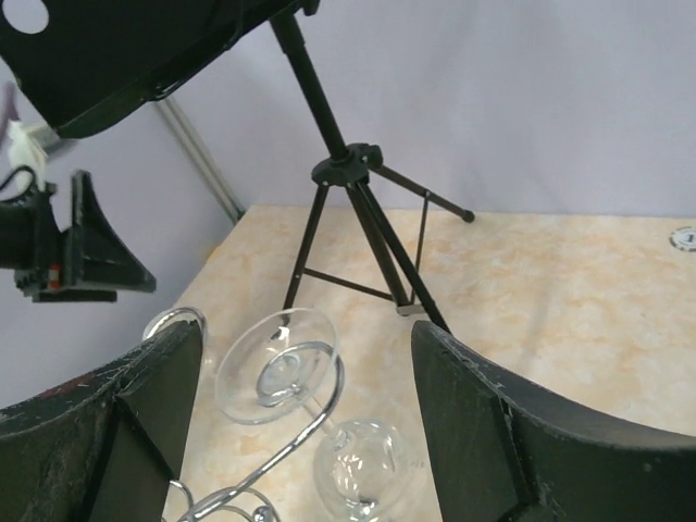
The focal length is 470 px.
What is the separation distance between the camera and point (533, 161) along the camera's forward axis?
662 millimetres

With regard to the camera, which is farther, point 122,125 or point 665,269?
point 122,125

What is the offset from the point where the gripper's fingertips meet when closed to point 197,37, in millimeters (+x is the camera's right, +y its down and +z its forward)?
(-85, -170, 156)

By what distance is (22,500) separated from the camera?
0.055 m

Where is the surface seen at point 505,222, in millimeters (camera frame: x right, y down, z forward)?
(236, -58, 730)

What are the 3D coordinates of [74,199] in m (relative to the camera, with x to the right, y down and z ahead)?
(-0.230, -0.052, 0.378)

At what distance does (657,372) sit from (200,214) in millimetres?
821

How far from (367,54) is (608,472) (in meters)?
0.669

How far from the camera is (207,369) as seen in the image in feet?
2.373

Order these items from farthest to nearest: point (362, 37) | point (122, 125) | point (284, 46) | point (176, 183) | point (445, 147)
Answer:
1. point (176, 183)
2. point (122, 125)
3. point (445, 147)
4. point (362, 37)
5. point (284, 46)

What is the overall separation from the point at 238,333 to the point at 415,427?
1.125 feet

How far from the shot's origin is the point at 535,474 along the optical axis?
6.9cm

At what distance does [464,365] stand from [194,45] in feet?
0.944

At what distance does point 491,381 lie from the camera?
0.314 feet

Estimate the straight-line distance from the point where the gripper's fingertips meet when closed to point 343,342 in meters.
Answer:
0.532

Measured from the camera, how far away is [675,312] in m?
0.543

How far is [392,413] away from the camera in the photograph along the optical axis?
0.571 meters

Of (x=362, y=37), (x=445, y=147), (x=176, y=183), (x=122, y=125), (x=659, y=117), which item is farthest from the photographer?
(x=176, y=183)

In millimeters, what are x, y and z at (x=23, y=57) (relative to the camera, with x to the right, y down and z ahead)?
(-190, -120, 260)

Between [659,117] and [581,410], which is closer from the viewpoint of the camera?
[581,410]

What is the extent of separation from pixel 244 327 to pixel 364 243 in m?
0.247

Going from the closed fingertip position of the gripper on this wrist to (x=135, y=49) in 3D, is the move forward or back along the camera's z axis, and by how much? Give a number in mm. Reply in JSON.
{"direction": "forward", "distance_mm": 144}

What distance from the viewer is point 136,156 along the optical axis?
0.842 meters

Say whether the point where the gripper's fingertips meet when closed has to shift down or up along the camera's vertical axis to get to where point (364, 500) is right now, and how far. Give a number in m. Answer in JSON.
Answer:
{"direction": "down", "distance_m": 0.239}

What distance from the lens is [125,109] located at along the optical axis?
285 millimetres

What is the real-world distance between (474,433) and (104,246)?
38.7 centimetres

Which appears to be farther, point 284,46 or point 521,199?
point 521,199
